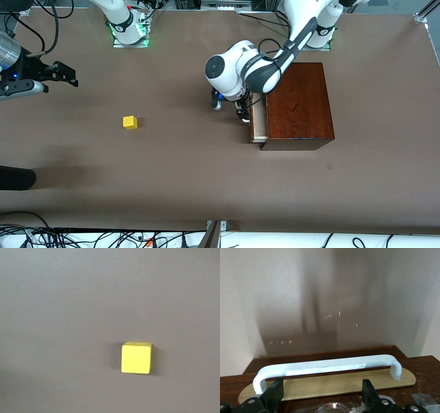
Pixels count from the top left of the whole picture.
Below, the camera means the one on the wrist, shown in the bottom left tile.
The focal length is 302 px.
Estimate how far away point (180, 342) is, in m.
0.571
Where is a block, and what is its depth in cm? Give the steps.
Location: (136, 359)
Edges: (120, 357), (151, 358)
Size in the image = √((151 - 120)² + (358 - 357)²) = 31 px
Real size ≈ 5.5 cm
Depth = focal length · real size / size in the image = 302 · 5.5 / 31 = 53.6 cm
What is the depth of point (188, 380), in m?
0.583
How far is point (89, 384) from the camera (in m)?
0.596
